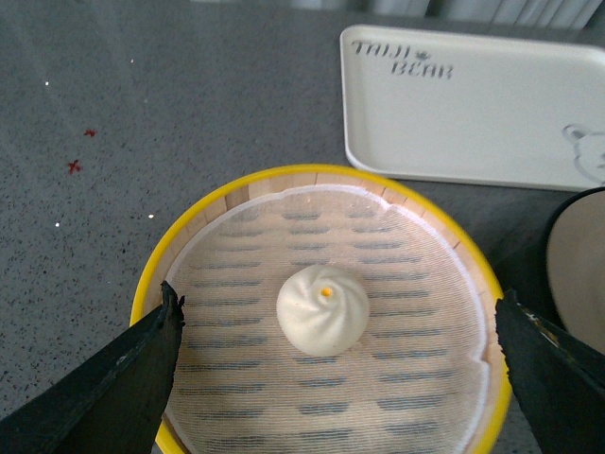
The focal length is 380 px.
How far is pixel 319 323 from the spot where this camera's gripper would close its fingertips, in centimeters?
11.7

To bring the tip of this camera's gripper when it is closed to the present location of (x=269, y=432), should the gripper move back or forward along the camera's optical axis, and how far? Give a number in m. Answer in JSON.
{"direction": "forward", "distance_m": 0.104}

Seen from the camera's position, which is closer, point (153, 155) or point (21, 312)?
point (21, 312)

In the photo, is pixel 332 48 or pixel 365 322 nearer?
pixel 365 322

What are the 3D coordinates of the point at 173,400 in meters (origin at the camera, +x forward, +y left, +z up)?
(0.204, 0.070, -0.091)

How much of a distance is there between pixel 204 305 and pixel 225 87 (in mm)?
286

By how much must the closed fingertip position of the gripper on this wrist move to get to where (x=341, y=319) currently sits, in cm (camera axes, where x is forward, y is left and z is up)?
(11.6, -1.4, -2.8)

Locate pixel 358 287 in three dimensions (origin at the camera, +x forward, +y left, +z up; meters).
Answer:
(0.239, -0.036, -0.034)

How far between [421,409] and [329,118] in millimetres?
299

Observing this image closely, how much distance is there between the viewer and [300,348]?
22.3 centimetres

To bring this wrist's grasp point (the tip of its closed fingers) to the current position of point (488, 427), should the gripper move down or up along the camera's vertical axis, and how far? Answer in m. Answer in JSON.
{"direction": "down", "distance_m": 0.075}

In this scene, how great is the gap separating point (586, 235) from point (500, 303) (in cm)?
26.4

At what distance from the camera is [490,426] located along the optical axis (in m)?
0.18

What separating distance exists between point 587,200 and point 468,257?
14.1 cm

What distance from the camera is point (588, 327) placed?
0.860ft

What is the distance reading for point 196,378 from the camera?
21.9 cm

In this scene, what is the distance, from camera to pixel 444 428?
0.684 feet

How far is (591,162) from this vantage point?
0.41 meters

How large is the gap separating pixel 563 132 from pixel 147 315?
50.7cm

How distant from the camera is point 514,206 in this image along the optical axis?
358 mm

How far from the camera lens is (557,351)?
7.8 cm

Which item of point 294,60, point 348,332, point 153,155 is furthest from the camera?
point 294,60

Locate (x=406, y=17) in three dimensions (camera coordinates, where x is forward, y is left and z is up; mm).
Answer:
(558, -155, 321)

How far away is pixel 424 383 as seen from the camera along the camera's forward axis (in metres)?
0.23

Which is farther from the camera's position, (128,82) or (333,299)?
(128,82)

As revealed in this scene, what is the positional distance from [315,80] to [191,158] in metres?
0.19

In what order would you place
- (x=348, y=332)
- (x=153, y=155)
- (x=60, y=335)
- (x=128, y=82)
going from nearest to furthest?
1. (x=348, y=332)
2. (x=60, y=335)
3. (x=153, y=155)
4. (x=128, y=82)
